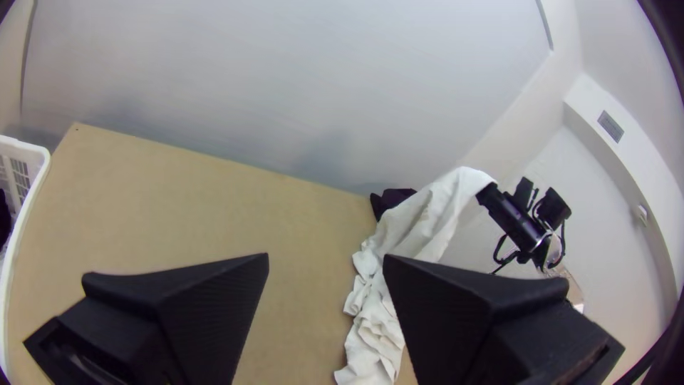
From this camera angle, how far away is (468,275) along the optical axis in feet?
0.200

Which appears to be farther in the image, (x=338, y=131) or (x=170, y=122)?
(x=338, y=131)

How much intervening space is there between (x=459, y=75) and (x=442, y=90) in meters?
0.103

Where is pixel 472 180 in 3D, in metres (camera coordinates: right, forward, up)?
(0.279, 0.406, 0.031)

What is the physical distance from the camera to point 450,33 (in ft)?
1.989

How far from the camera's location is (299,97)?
2.205 ft

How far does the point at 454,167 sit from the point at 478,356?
1.329m

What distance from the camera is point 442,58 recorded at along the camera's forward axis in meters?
0.679

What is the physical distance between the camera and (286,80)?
2.040ft

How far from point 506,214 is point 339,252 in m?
0.403

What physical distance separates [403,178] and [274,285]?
858mm

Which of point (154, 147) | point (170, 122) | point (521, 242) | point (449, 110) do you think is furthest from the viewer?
point (449, 110)

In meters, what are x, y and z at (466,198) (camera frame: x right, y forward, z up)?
(0.262, 0.403, -0.002)

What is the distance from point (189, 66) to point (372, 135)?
64.8 centimetres

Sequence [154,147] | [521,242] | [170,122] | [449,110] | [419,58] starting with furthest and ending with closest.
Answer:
[449,110]
[419,58]
[170,122]
[154,147]
[521,242]

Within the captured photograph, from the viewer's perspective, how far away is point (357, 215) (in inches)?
30.99

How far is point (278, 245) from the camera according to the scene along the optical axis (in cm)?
51.1

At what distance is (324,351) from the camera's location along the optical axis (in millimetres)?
389

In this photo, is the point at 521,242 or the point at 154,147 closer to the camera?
the point at 521,242

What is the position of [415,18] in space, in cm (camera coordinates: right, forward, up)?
(26.9, 55.5, 53.1)

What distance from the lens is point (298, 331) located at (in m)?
0.394

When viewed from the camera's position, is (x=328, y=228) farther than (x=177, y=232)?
Yes

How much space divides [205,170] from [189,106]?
215 mm
